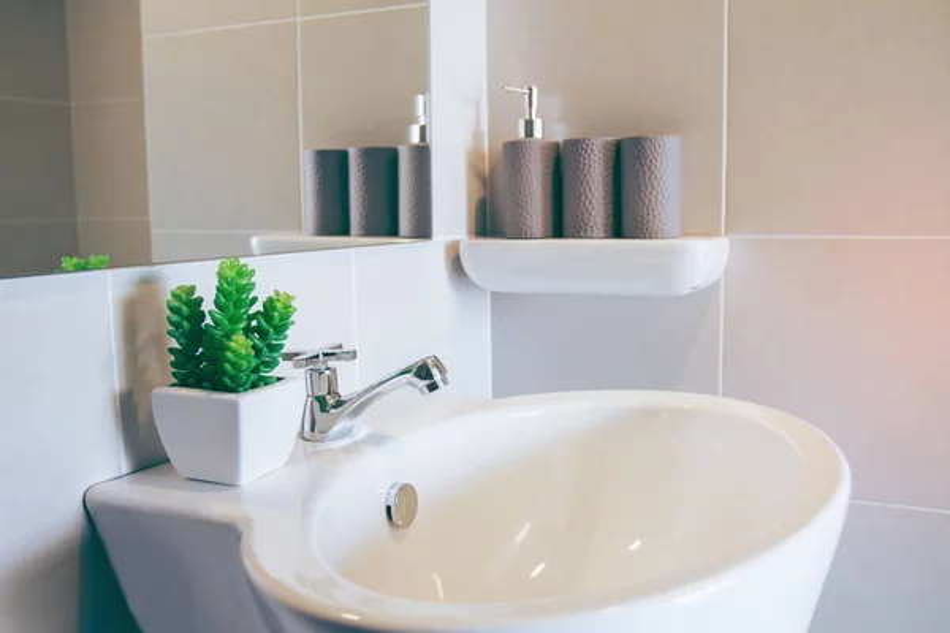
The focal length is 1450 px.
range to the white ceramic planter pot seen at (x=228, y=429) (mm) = 1213
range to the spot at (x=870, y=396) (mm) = 1642
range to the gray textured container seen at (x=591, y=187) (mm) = 1656
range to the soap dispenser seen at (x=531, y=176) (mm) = 1680
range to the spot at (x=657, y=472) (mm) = 1478
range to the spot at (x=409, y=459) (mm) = 1365
